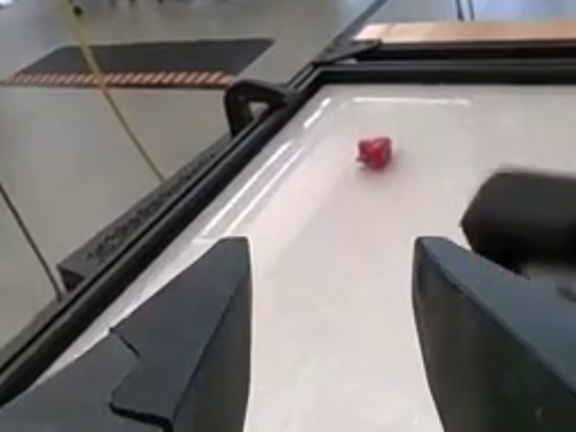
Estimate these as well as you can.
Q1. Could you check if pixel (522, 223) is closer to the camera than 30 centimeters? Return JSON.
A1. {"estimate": true}

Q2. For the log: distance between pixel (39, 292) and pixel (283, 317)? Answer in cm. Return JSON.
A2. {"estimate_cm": 170.1}

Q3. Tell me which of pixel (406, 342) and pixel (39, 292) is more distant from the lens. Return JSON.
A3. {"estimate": "pixel (39, 292)"}

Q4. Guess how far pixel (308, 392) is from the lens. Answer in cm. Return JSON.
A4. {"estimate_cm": 43.9}

